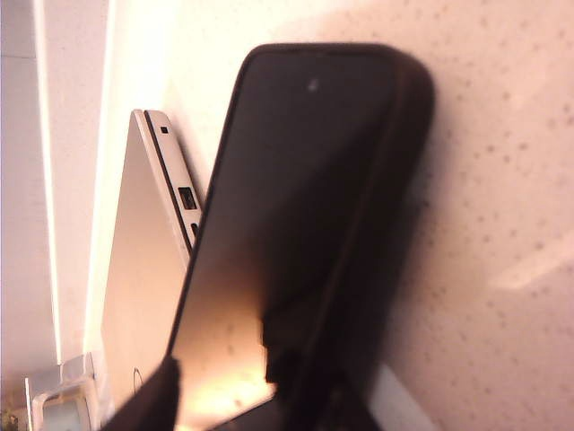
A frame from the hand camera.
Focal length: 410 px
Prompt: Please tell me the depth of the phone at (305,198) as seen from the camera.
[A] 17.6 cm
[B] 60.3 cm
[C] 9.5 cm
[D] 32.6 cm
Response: C

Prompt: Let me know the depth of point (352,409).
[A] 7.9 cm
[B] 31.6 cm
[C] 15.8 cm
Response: A

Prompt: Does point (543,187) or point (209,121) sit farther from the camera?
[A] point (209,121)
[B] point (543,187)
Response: A

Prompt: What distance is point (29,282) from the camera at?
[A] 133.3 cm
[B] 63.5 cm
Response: B

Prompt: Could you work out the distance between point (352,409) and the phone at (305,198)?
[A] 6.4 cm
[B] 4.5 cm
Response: B

